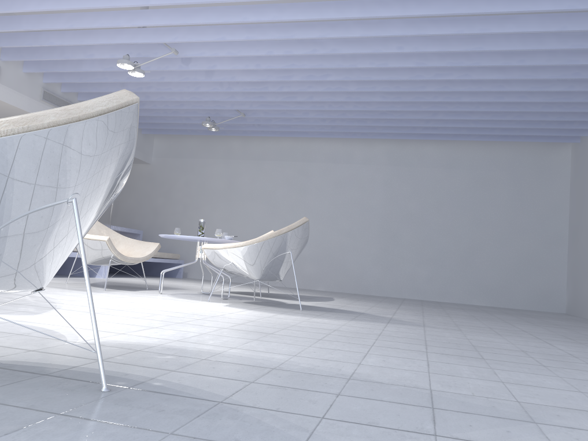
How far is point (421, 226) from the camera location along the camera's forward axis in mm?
8158

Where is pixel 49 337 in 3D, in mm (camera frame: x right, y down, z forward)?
(-922, 440, 1933)

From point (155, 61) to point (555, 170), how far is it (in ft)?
19.6

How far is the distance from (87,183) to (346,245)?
723 centimetres

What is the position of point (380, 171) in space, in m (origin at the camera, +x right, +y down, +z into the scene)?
(1.41, -0.81, 8.41)

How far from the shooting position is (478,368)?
80.3 inches

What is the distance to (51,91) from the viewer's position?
682 cm

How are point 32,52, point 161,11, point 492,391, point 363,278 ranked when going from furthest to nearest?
point 363,278 > point 32,52 > point 161,11 > point 492,391

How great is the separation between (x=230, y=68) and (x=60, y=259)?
14.9ft

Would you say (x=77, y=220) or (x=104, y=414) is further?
(x=77, y=220)

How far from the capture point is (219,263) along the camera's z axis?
166 inches

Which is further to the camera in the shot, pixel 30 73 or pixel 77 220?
pixel 30 73

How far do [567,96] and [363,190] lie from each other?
11.2ft

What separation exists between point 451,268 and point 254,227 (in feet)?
10.9

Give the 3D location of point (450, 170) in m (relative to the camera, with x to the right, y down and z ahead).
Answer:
(2.49, -0.80, 8.15)

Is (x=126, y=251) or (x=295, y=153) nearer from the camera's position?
(x=126, y=251)

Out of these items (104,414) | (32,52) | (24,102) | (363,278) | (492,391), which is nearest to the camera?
(104,414)

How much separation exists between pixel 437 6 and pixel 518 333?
2.61 meters

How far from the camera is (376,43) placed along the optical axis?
4934 mm

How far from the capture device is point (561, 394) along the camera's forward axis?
1.67 m

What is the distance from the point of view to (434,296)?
26.2ft

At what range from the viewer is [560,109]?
20.1 feet

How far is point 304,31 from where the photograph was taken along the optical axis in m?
4.75
